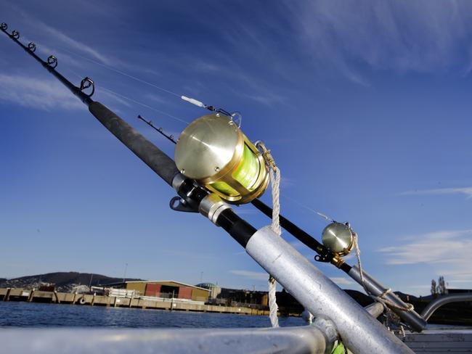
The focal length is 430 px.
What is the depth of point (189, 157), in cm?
95.3
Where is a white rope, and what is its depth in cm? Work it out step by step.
Pixel: (273, 225)
Opposite edges: (261, 141), (274, 326)
Apparent span = √((274 − 261)² + (326 − 141)²) = 185 px
Actual span ≈ 42.1 cm
Depth = focal length × actual span / apparent span = 430 × 42.1 / 185 = 97.9 cm
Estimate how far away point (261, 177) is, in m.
1.028
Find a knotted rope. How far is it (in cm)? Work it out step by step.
Pixel: (385, 291)
Opposite edges: (353, 232), (401, 310)
Apparent span = √((401 − 353)² + (310 − 232)²) = 92 px
Actual span ≈ 31.6 cm
Depth = focal length × actual span / apparent span = 430 × 31.6 / 92 = 147.7 cm
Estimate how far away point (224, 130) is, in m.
0.941
